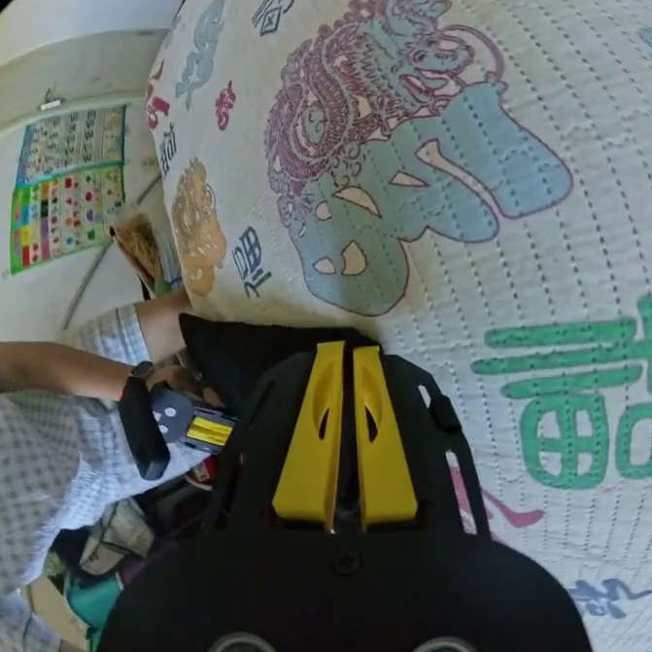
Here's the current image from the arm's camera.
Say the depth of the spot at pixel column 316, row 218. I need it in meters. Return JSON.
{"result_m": 0.161}

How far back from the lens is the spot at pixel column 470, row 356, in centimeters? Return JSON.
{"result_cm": 11.2}

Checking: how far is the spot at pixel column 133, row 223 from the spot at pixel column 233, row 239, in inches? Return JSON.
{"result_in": 37.6}

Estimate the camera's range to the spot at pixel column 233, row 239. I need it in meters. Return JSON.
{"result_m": 0.246}

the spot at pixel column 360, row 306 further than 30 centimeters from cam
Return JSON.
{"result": false}

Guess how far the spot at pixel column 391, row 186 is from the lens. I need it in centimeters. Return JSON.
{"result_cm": 11.8}

